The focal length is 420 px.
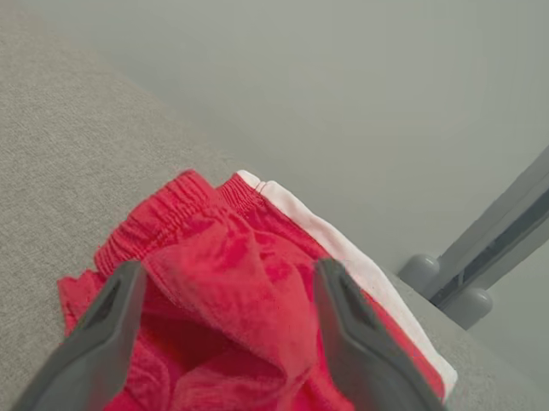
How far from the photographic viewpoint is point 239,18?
0.548m

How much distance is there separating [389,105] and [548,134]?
0.516ft

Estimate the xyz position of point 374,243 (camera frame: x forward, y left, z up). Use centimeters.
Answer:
(59.1, -13.2, -5.1)

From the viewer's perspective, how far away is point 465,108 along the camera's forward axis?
0.472m

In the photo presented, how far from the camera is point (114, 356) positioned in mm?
78

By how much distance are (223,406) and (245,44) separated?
1.687 ft

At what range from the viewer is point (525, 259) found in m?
0.508

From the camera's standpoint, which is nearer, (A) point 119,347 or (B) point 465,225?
(A) point 119,347

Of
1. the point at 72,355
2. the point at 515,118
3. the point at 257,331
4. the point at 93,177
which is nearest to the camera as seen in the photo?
the point at 72,355

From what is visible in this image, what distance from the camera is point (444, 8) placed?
443mm

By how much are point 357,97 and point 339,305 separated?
0.464m

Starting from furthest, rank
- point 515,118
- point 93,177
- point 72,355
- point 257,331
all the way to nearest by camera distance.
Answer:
point 515,118, point 93,177, point 257,331, point 72,355

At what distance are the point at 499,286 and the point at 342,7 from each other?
1.238ft

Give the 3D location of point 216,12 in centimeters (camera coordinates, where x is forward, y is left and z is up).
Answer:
(56.1, 7.9, 26.3)

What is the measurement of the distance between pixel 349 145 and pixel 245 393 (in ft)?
1.491

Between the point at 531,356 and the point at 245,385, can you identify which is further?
the point at 531,356

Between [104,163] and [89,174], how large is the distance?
1.7 cm

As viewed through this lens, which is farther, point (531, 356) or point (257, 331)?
point (531, 356)

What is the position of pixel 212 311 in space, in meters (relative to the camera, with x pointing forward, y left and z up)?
(0.130, 0.019, -0.033)

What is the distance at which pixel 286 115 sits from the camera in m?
0.574

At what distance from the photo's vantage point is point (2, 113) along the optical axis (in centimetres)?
25.0

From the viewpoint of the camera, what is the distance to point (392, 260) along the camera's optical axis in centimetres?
58.9

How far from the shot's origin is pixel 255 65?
56.6 cm
